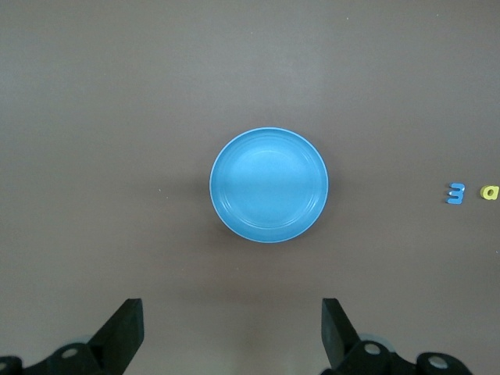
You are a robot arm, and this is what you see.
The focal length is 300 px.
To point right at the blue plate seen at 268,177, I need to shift 1.5 in to the right and 2.1 in up.
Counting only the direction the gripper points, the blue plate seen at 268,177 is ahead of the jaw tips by 14.3 in.
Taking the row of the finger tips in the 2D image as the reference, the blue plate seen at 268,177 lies above it.
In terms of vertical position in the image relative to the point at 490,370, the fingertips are further up.
